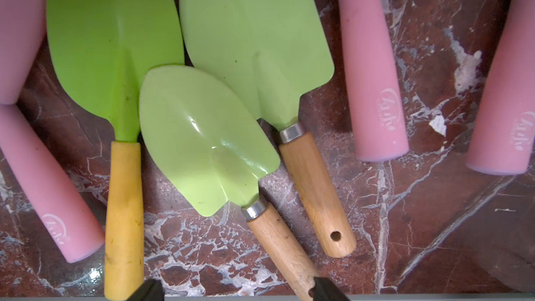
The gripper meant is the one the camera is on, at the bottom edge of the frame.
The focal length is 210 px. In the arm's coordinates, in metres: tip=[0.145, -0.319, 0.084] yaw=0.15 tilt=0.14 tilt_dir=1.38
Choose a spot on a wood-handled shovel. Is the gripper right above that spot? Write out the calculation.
Wood-handled shovel: at (256, 44)
Spot straight below the gripper: (231, 203)
Offset right in the picture ≈ 0.017 m
Offset up in the picture ≈ 0.103 m
Picture right, in the arm's axes = (cos(yaw), sin(yaw)) = (cos(0.15), sin(0.15)) = (0.989, 0.149)
Picture up, in the arm's axes = (-sin(yaw), cos(yaw)) = (-0.149, 0.989)
Move = offset right × picture right + offset up × picture up = 0.017 × (0.989, 0.149) + 0.103 × (-0.149, 0.989) = (0.001, 0.104) m
Goal = tip + move = (0.145, -0.319) + (0.001, 0.104) = (0.146, -0.215) m
Distance to move = √(0.001² + 0.104²) = 0.104 m
Lined up (within 0.02 m)? 0.104 ≥ 0.02, so no
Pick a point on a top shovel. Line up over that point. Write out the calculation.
Top shovel: at (206, 138)
Spot straight below the gripper: (231, 203)
Offset right in the picture ≈ -0.017 m
Offset up in the picture ≈ 0.049 m
Picture right, in the arm's axes = (cos(yaw), sin(yaw)) = (cos(0.15), sin(0.15)) = (0.989, 0.149)
Picture up, in the arm's axes = (-sin(yaw), cos(yaw)) = (-0.149, 0.989)
Move = offset right × picture right + offset up × picture up = -0.017 × (0.989, 0.149) + 0.049 × (-0.149, 0.989) = (-0.024, 0.046) m
Goal = tip + move = (0.145, -0.319) + (-0.024, 0.046) = (0.121, -0.273) m
Distance to move = √((-0.024)² + 0.046²) = 0.052 m
Lined up already (within 0.02 m)? 0.052 ≥ 0.02, so no
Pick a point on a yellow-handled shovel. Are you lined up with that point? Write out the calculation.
Yellow-handled shovel: at (118, 62)
Spot straight below the gripper: (231, 203)
Offset right in the picture ≈ -0.068 m
Offset up in the picture ≈ 0.094 m
Picture right, in the arm's axes = (cos(yaw), sin(yaw)) = (cos(0.15), sin(0.15)) = (0.989, 0.149)
Picture up, in the arm's axes = (-sin(yaw), cos(yaw)) = (-0.149, 0.989)
Move = offset right × picture right + offset up × picture up = -0.068 × (0.989, 0.149) + 0.094 × (-0.149, 0.989) = (-0.081, 0.083) m
Goal = tip + move = (0.145, -0.319) + (-0.081, 0.083) = (0.064, -0.236) m
Distance to move = √((-0.081)² + 0.083²) = 0.116 m
Lined up (within 0.02 m)? 0.116 ≥ 0.02, so no
